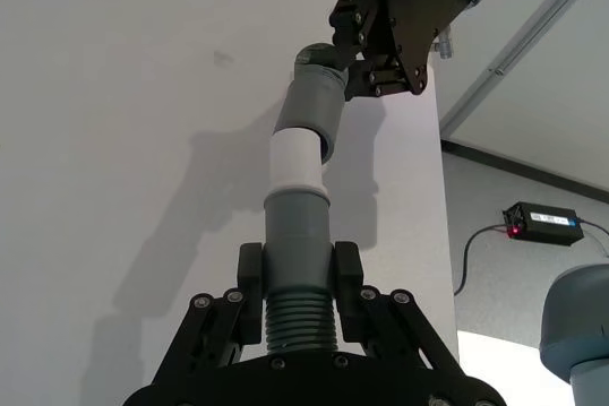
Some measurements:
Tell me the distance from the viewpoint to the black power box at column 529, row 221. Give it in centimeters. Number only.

143.4

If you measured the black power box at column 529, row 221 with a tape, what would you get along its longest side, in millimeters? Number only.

264

